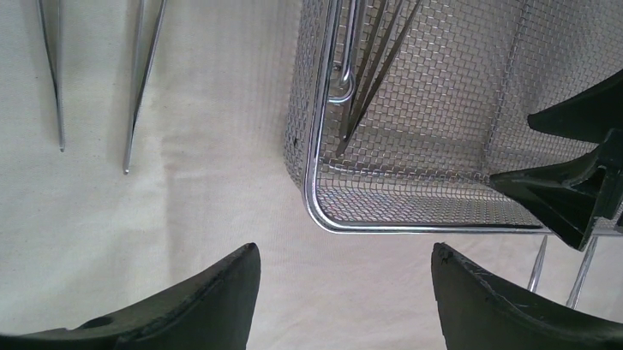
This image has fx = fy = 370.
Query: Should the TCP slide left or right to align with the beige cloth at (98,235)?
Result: Relative to my fingers, the beige cloth at (98,235) is on my left.
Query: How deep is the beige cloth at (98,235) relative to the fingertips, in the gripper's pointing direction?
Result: Measured along the approach axis, the fingertips are short of the beige cloth at (98,235) by 0.038 metres.
